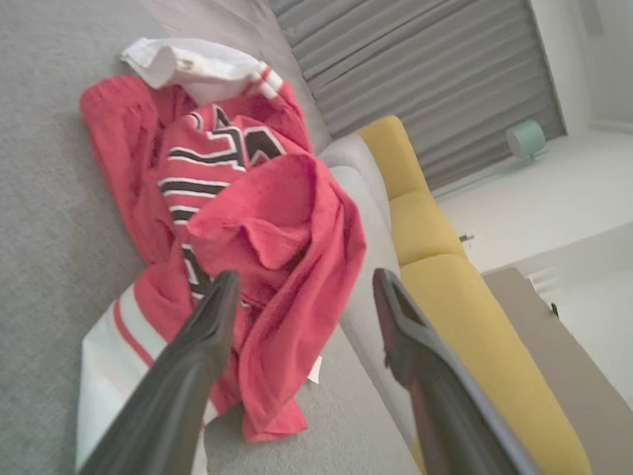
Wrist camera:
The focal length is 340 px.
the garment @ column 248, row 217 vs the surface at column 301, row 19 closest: The garment @ column 248, row 217.
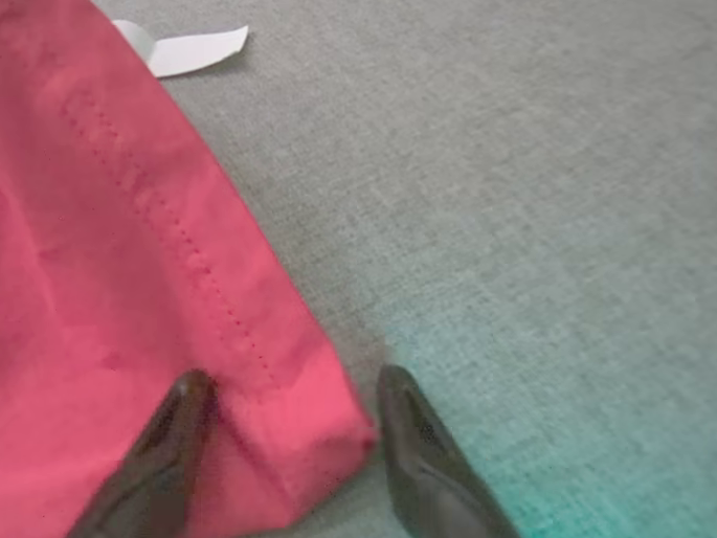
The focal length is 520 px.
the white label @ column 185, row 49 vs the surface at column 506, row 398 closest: The surface at column 506, row 398.
